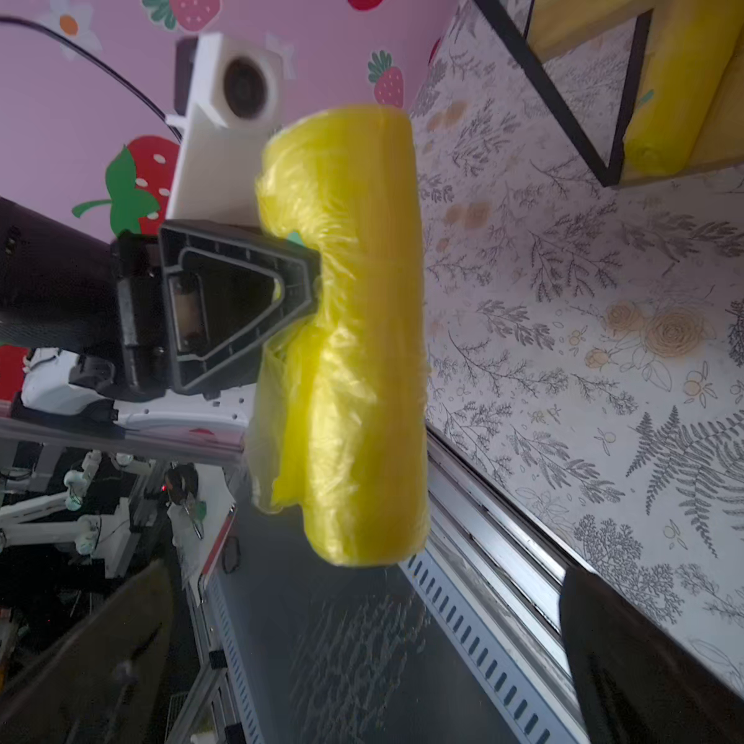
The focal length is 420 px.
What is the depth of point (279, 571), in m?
0.644
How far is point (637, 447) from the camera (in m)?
0.330
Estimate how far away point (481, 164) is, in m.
0.535
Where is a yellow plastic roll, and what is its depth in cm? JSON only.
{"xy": [336, 435], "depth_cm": 12.8}
